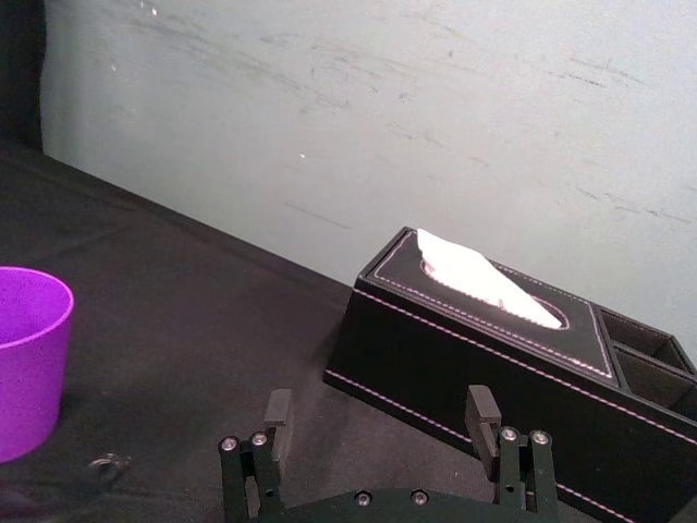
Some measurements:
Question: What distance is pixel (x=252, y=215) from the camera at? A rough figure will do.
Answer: About 78 centimeters

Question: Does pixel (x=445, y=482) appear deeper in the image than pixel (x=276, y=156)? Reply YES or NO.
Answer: NO

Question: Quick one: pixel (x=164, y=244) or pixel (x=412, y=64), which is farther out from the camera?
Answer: Pixel (x=412, y=64)

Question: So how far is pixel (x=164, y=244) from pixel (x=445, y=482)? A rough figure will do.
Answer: About 33 centimeters

